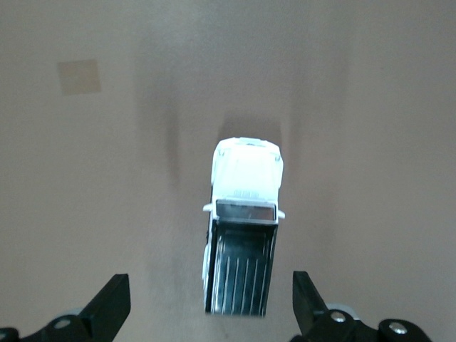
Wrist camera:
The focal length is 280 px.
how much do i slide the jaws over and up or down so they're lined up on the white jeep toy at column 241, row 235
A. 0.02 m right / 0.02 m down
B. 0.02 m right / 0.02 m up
B
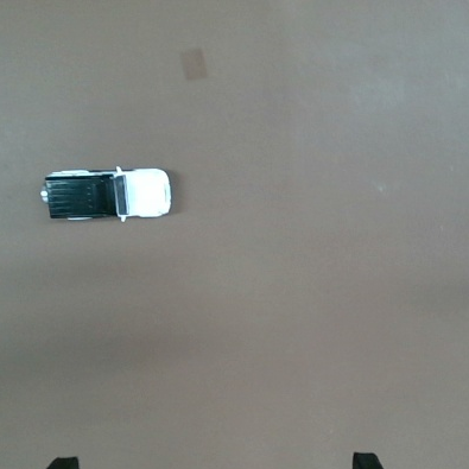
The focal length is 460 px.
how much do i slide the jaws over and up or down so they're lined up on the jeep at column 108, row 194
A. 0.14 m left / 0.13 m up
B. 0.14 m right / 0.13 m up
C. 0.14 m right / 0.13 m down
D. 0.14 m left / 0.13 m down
A
